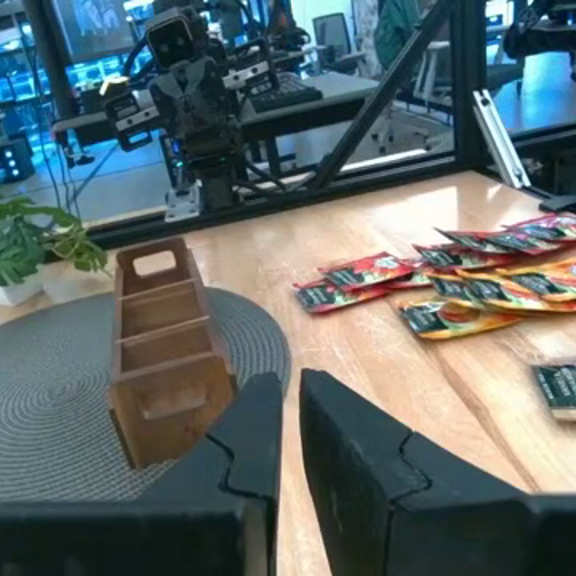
What's the forward offset of the orange packet at column 442, row 320 from the fingertips along the tool axis in cm? Answer in JSON.

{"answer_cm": 24.9}

Sideways move to line up with the orange packet at column 442, row 320, please. [cm] Answer in JSON. Count right as positive.

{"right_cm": 13.9}

